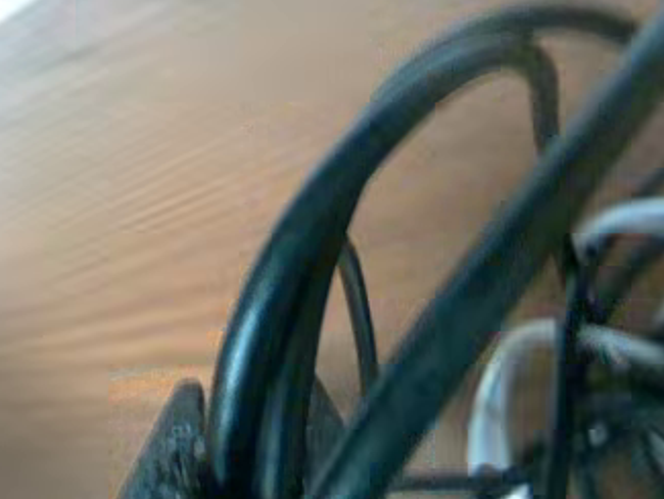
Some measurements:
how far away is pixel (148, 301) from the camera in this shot 303 mm
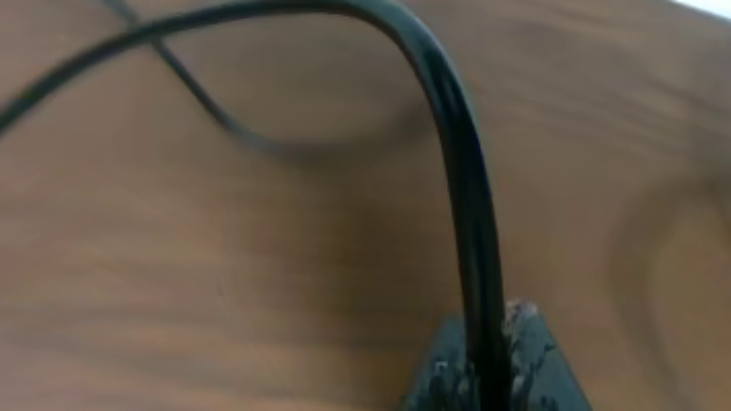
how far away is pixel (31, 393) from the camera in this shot 315 mm
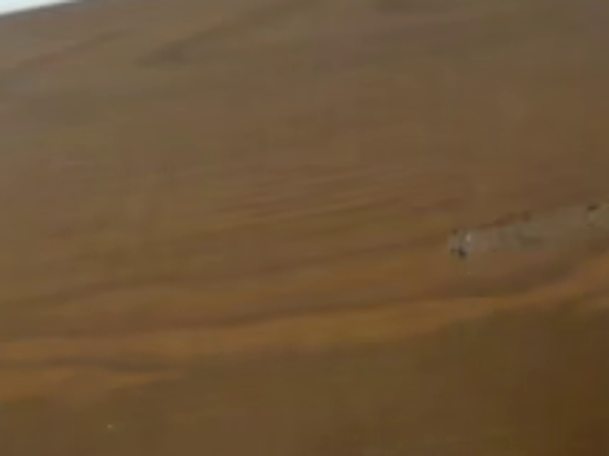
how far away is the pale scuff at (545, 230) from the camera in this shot 338 mm
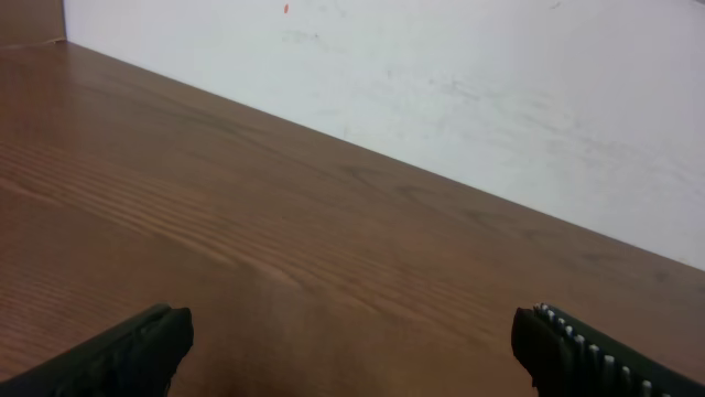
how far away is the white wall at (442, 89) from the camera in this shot 554 mm
